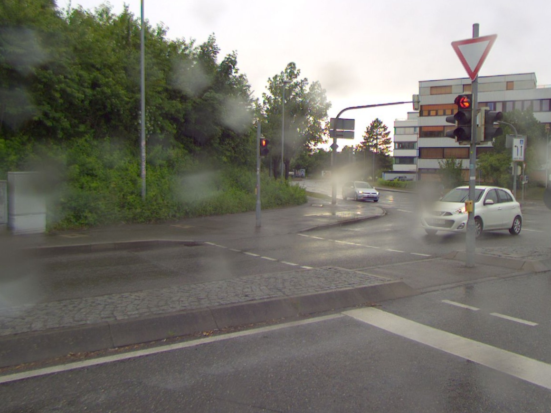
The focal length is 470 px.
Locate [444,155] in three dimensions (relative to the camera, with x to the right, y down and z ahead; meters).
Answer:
(24.18, -7.02, 65.53)

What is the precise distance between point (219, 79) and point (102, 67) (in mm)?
6775

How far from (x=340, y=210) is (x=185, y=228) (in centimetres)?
559

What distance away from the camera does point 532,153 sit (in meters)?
55.5

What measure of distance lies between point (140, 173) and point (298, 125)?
31408mm

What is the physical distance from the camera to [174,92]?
857 inches

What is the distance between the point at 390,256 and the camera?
30.2ft

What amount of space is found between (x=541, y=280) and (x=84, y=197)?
11.8 metres

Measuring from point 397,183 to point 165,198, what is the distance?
205ft

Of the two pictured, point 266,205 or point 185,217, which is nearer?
point 185,217

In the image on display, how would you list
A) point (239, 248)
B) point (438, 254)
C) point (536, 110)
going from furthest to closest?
point (536, 110) > point (239, 248) > point (438, 254)

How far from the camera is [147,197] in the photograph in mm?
15440

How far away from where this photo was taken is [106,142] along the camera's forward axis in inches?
713

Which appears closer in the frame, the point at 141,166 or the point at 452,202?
the point at 452,202

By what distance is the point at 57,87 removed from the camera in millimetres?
14984

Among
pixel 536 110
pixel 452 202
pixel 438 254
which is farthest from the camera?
pixel 536 110

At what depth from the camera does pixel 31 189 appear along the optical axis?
11706mm

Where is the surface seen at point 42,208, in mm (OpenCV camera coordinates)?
(-5811, 24, 11998)

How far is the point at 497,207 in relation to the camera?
1425cm

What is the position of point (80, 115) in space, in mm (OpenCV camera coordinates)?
(-7185, -3236, 17444)

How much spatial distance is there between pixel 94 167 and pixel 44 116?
3.06 m

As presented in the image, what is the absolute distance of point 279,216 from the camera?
1681 centimetres

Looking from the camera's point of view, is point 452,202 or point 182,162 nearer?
point 452,202
